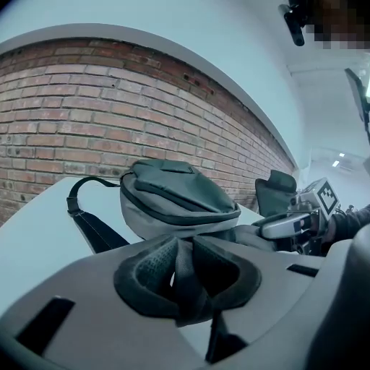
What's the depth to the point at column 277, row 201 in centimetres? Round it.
The camera is 80 cm from the point at column 277, row 201.
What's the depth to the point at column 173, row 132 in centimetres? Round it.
The camera is 55 cm from the point at column 173, row 132.
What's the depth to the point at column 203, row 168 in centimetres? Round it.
The camera is 71 cm from the point at column 203, row 168.
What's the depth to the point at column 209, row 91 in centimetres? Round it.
The camera is 56 cm from the point at column 209, row 91.
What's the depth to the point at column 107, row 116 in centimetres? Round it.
The camera is 38 cm from the point at column 107, row 116.
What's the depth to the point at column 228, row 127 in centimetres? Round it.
The camera is 71 cm from the point at column 228, row 127.
